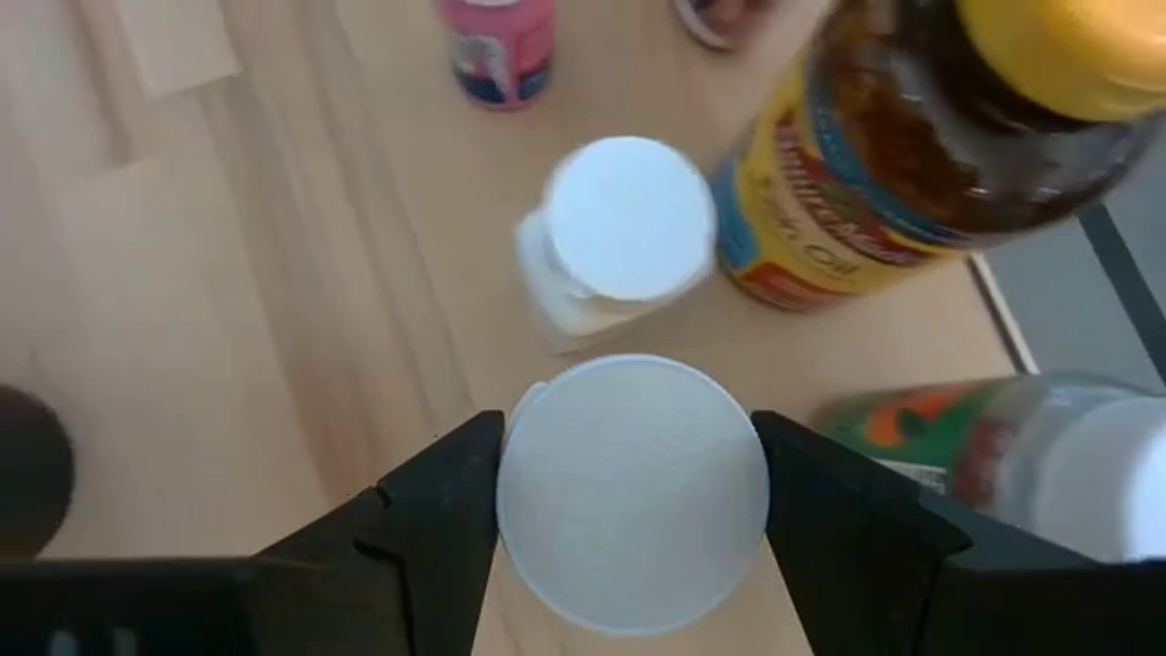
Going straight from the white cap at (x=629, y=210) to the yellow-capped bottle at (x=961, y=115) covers 68 mm.
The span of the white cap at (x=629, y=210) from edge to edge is 39 mm.
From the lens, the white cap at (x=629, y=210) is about 136 mm away.
